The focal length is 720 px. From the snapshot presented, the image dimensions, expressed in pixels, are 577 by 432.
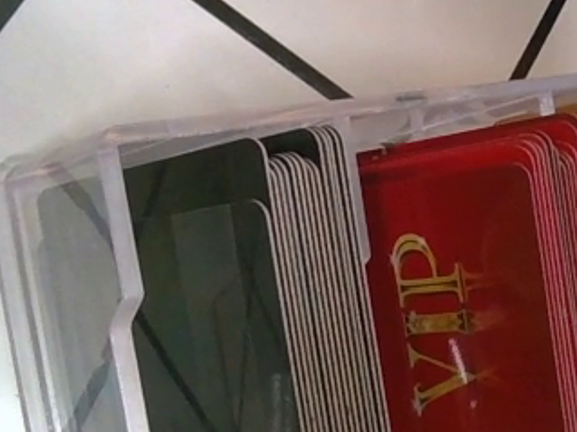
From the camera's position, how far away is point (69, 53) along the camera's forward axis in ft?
0.477

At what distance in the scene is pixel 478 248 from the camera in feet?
0.333

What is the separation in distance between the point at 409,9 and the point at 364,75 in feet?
0.066

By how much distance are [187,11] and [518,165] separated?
8.4 centimetres

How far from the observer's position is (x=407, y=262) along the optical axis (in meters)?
0.107

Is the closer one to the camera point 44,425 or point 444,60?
point 44,425

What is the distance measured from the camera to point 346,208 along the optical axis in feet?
0.304

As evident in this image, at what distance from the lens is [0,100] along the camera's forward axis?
0.141m

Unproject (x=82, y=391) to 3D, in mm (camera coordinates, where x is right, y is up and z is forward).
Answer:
(-39, -33, 140)

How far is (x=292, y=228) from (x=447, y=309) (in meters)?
0.030

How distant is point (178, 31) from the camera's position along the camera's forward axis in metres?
0.152

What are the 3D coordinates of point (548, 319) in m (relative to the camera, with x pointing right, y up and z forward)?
(0.036, -0.014, 0.096)

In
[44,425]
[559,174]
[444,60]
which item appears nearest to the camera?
[559,174]

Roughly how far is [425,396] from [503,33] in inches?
4.18

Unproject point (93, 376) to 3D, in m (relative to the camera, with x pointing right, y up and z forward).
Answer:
(-0.037, -0.031, 0.140)

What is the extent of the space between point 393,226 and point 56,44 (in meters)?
0.078

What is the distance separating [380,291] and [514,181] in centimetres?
2.7

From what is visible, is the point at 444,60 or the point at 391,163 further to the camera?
the point at 444,60

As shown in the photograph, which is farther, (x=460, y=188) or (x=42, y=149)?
(x=42, y=149)

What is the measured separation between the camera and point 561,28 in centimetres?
18.1

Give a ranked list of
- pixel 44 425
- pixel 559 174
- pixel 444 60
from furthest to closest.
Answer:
pixel 444 60, pixel 44 425, pixel 559 174

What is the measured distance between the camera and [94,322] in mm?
140

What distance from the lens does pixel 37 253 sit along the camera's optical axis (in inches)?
5.56
